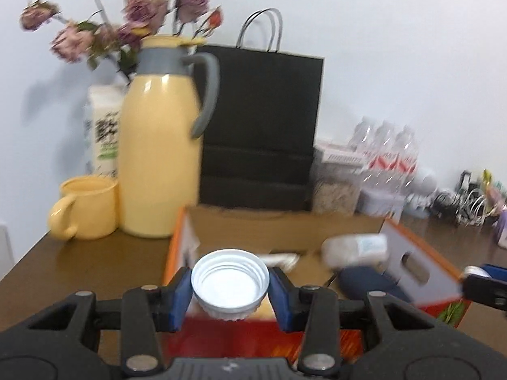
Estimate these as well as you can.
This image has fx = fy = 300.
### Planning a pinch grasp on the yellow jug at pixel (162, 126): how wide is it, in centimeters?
12.9 centimeters

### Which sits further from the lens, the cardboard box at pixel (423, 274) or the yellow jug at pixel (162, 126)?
the yellow jug

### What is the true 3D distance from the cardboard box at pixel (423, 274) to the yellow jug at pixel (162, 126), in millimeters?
423 millimeters

